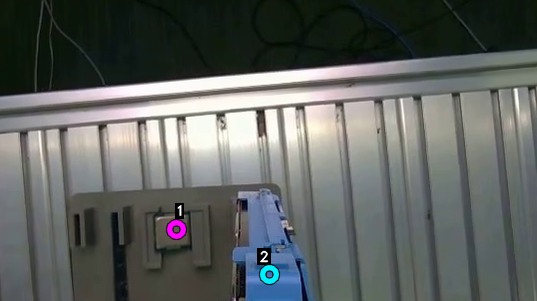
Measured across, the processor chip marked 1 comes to 0.034 metres.
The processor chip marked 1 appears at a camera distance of 0.379 metres.
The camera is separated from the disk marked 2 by 0.123 metres.
